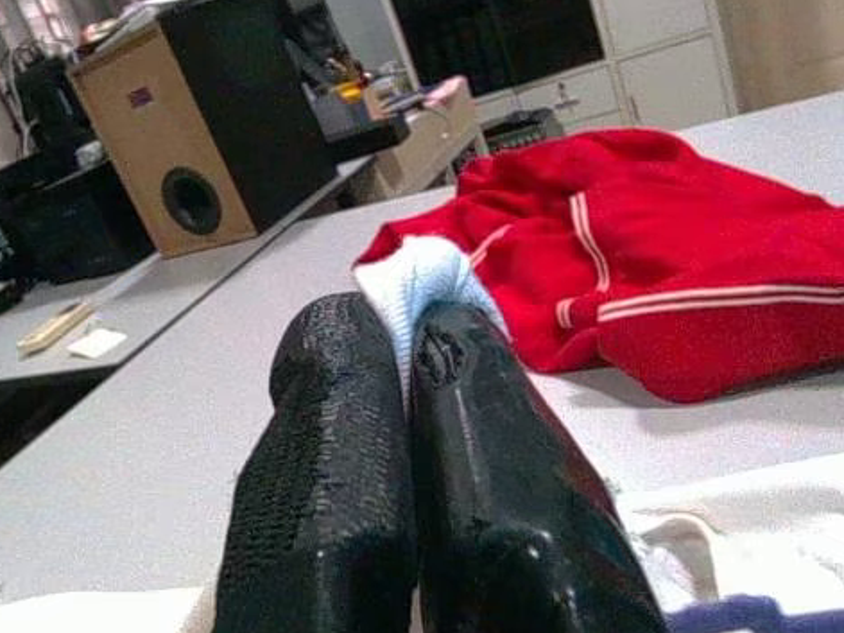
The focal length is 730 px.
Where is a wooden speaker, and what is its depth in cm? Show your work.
Pixel: (198, 110)
Edges: (168, 10), (238, 238)
Apparent size = √((238 − 168)² + (238 − 10)²) = 239 px
Real size ≈ 32.8 cm
Distance = focal length × real size / apparent size = 730 × 32.8 / 239 = 100.2 cm
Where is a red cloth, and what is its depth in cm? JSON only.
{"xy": [637, 253], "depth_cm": 44.9}
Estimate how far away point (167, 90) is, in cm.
100.1
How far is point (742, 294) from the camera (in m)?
0.347
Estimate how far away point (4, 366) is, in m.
0.951
